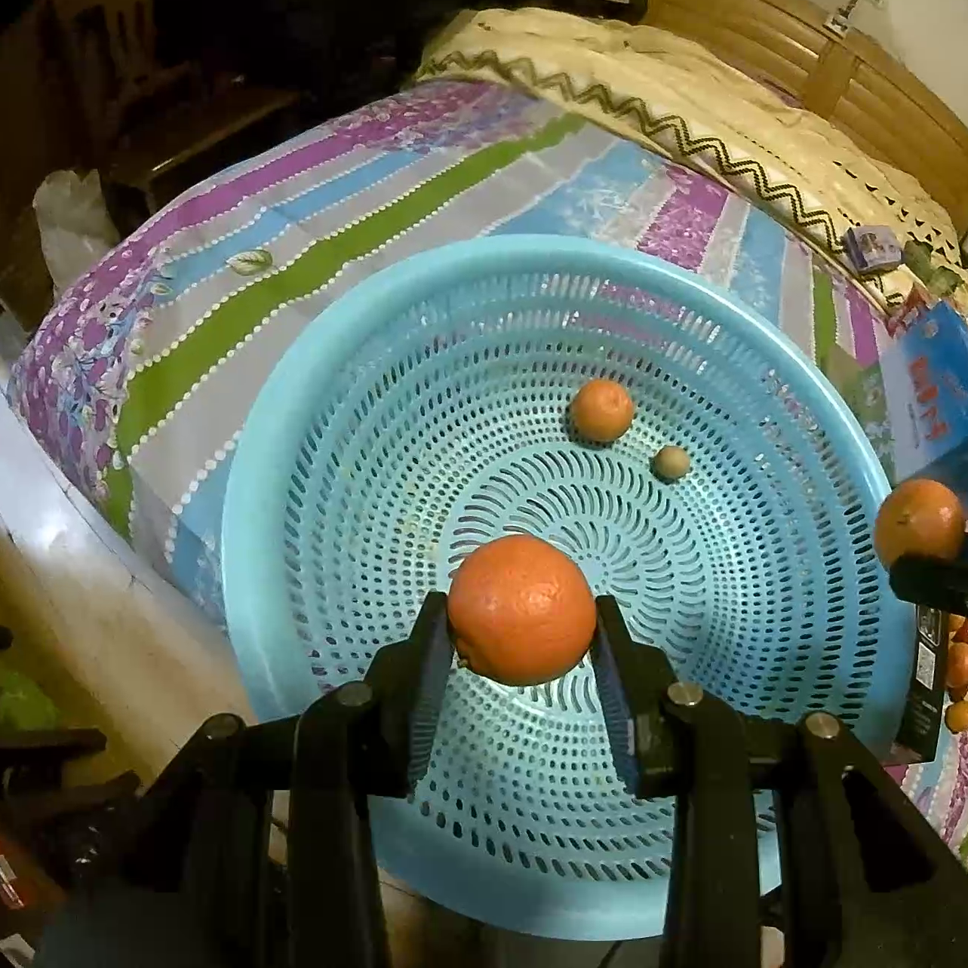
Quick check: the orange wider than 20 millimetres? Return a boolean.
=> True
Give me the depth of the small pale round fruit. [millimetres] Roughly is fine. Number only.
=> 316
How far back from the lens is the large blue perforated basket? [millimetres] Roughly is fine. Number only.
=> 156
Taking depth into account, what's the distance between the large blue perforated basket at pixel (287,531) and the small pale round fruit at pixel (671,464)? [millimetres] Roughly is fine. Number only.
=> 251
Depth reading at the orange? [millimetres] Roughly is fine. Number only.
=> 99
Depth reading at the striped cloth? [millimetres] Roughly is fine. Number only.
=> 336
